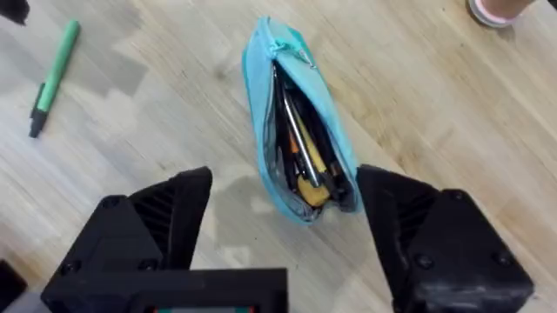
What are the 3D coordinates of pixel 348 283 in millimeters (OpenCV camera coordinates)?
(82, 164, 395)

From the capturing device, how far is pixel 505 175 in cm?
42.0

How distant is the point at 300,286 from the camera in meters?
0.390

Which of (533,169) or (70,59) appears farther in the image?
(533,169)

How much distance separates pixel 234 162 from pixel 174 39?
167 mm

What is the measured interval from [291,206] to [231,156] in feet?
0.360

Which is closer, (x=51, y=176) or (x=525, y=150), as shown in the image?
(x=51, y=176)

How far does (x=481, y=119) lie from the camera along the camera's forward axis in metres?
0.420

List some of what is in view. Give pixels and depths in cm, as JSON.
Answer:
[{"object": "green pen", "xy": [54, 76], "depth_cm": 36.7}]

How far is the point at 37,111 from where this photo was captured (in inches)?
14.22

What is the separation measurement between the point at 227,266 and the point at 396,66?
330 millimetres

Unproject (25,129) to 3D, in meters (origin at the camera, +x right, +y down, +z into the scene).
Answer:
(-0.298, -0.027, 0.368)

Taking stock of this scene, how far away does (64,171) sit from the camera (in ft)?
1.215

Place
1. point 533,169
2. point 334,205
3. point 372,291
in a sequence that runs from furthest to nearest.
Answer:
point 533,169 → point 372,291 → point 334,205

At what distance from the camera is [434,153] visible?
1.352 ft

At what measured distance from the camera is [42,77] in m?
0.372

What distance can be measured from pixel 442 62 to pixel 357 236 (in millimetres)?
255

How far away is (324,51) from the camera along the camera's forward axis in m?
0.405
